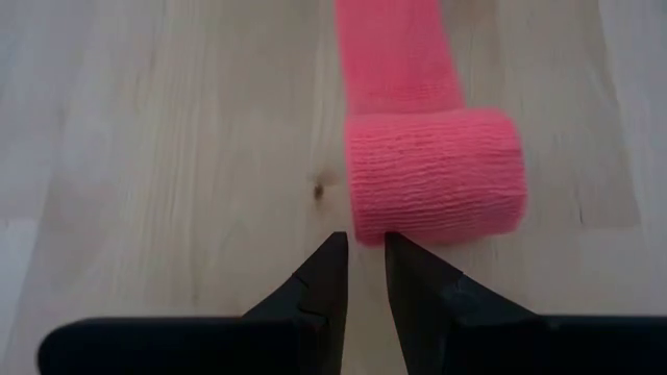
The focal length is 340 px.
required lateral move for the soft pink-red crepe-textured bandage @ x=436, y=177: right
